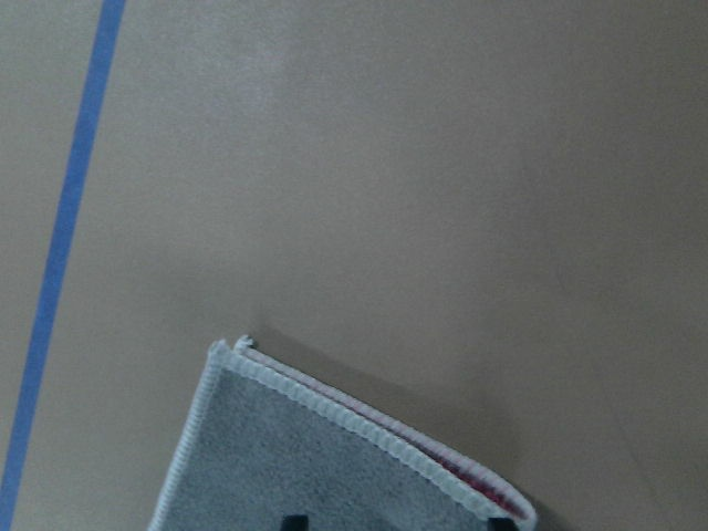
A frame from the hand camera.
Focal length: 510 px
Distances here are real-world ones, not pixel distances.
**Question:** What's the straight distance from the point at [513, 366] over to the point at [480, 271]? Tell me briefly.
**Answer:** Around 0.033 metres.

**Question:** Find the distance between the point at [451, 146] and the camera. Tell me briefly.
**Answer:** About 0.167 metres from the camera.

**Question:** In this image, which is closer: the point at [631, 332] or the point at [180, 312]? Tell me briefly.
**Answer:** The point at [631, 332] is in front.

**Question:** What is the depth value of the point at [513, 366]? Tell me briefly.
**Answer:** Approximately 0.167 metres.

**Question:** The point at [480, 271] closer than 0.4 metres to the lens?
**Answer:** yes

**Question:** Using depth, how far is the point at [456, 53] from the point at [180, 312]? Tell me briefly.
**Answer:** Somewhere around 0.138 metres.

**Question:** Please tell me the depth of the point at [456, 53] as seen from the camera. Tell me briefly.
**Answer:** Around 0.164 metres.

